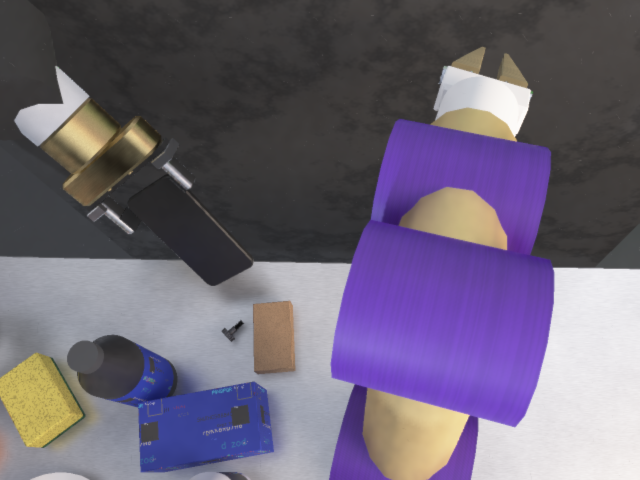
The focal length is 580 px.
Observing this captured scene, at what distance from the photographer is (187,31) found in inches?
28.85

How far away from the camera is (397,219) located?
39.7 centimetres

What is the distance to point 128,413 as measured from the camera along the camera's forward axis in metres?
0.717

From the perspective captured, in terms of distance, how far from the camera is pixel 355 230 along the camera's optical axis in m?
1.300

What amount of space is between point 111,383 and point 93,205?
0.197 metres

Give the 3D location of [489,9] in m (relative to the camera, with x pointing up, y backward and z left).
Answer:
(0.264, -0.661, -0.195)

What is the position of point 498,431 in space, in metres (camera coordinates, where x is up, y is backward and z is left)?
(-0.221, -0.663, -0.206)

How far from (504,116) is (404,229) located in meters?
0.178

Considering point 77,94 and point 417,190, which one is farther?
point 77,94

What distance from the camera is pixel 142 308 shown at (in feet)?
2.513

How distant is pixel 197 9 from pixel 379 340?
53.4 centimetres

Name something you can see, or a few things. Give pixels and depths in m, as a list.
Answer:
- sponge (39, 400): 0.697 m
- phone (190, 231): 0.675 m
- box (273, 337): 0.709 m

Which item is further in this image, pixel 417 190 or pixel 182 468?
pixel 182 468

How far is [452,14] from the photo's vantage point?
0.673 metres

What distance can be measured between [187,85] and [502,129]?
0.531 meters

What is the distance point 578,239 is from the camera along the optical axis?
127.1 centimetres

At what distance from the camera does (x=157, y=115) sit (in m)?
0.916
